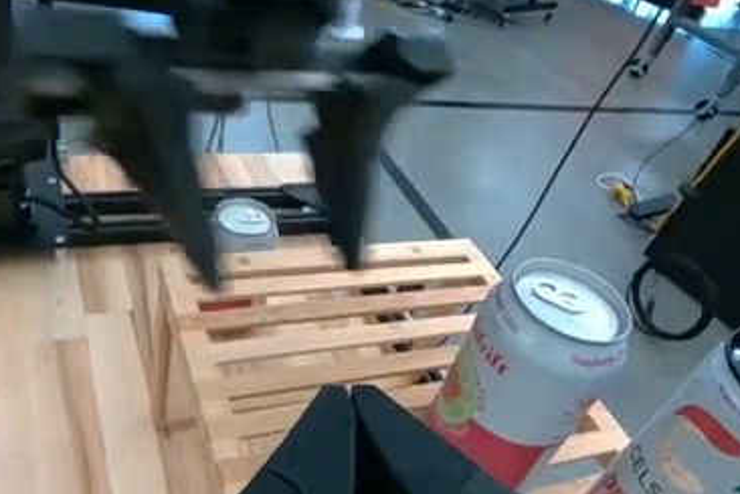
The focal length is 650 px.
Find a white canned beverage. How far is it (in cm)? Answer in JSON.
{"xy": [544, 351], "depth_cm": 27.9}
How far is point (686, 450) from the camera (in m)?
0.23
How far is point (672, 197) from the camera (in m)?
2.89
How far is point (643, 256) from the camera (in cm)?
264.0
